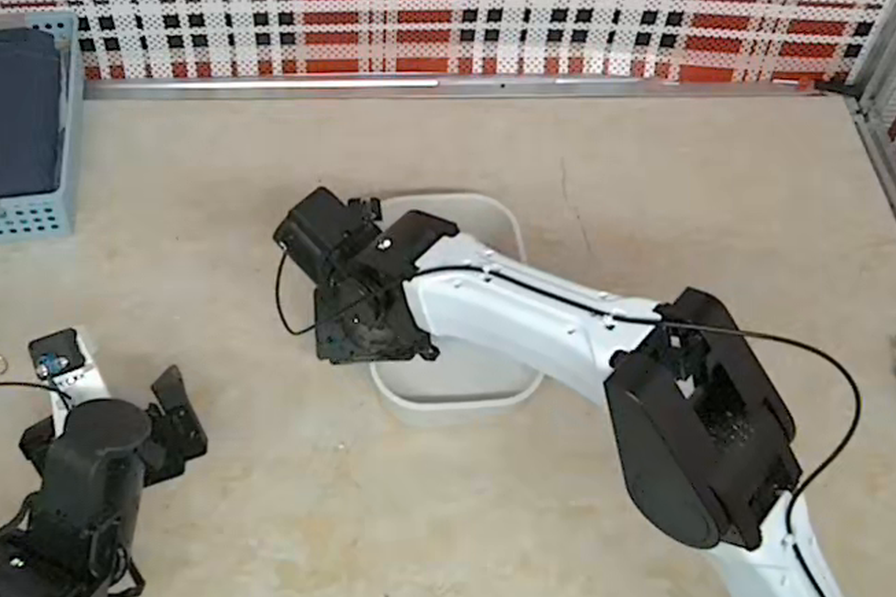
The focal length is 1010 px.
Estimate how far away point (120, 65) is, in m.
1.271
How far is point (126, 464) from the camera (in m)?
0.658
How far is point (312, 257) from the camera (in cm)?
80.2
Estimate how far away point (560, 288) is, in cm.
64.3
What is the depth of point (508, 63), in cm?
127.3
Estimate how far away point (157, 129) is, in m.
1.192
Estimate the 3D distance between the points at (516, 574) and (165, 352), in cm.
39.3
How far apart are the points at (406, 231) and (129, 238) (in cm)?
47.2
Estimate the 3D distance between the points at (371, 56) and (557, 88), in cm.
24.8
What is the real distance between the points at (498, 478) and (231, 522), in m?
0.246
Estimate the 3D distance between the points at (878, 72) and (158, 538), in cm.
98.7
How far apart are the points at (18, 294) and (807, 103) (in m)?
0.978
